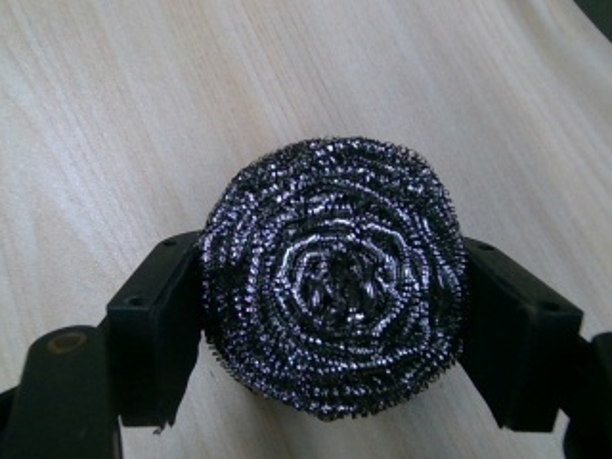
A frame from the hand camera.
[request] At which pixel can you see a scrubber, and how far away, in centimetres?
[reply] (x=331, y=278), 6.7 centimetres
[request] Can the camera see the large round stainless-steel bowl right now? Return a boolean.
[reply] False
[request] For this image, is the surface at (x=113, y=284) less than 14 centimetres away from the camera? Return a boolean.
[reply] True
